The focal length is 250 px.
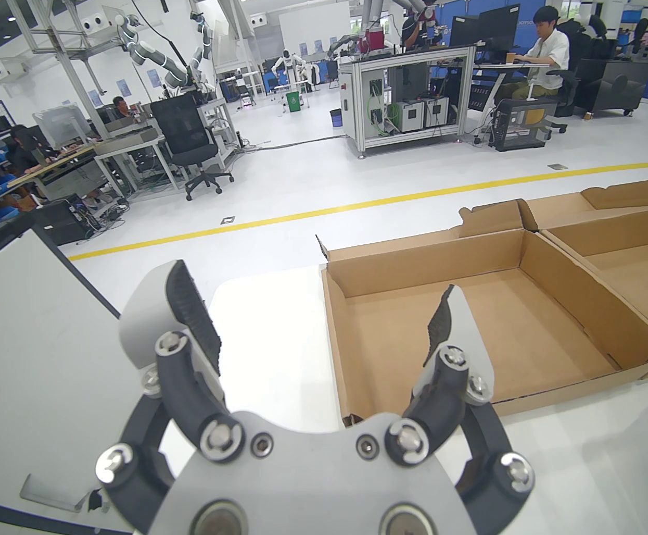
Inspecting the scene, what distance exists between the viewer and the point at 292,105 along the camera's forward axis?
5.378m

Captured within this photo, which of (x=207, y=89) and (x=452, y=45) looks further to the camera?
(x=207, y=89)

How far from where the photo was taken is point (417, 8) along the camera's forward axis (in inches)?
93.41

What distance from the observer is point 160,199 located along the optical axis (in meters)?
2.921

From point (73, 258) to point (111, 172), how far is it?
143.6 cm

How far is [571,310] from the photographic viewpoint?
12.43 inches

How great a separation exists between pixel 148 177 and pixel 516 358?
4.471 metres

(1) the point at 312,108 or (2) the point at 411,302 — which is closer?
(2) the point at 411,302

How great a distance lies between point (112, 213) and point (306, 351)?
141.01 inches

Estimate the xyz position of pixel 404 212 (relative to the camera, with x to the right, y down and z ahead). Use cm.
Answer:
(60.3, -41.4, 189.6)

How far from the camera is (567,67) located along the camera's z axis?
2.217m

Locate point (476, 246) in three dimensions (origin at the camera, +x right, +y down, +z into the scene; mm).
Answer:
(235, -32, 387)

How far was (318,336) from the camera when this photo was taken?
1.218 ft

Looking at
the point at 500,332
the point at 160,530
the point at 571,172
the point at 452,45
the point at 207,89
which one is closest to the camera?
the point at 160,530

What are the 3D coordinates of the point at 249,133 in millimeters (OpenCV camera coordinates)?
(-1362, -2461, 4487)

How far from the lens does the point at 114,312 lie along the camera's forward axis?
517mm

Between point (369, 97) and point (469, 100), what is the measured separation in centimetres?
120.8

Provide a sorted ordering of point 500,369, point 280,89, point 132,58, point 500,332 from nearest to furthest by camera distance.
point 500,369, point 500,332, point 132,58, point 280,89

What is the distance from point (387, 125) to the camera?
9.446ft

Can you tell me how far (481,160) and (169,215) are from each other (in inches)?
125.95

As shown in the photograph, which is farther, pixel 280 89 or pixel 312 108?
pixel 280 89

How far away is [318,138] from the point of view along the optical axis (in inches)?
146.11

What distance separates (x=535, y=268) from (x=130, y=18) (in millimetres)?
4153
